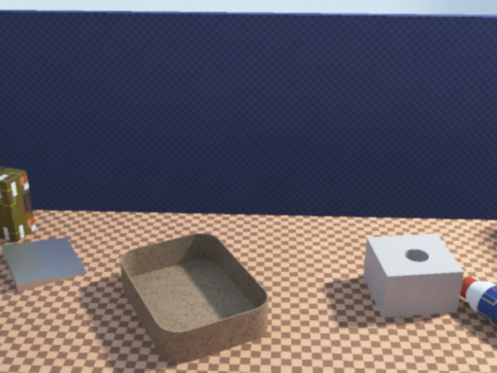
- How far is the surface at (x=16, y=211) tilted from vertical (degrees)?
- 1°
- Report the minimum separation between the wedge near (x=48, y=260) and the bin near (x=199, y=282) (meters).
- 0.064 meters
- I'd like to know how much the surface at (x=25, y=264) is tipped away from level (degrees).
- 8°
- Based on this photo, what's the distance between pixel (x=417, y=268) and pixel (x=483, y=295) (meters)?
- 0.091 meters
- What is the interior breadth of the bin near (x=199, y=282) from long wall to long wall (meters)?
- 0.144 meters
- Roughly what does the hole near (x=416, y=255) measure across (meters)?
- 0.033 meters
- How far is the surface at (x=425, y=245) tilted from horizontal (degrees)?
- 1°
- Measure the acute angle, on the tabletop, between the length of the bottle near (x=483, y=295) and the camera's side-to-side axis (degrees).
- 57°
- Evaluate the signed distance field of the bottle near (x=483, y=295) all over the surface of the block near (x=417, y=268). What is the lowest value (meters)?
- 0.006 meters
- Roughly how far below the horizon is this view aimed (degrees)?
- 27°
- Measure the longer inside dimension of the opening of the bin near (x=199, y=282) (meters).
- 0.200 meters
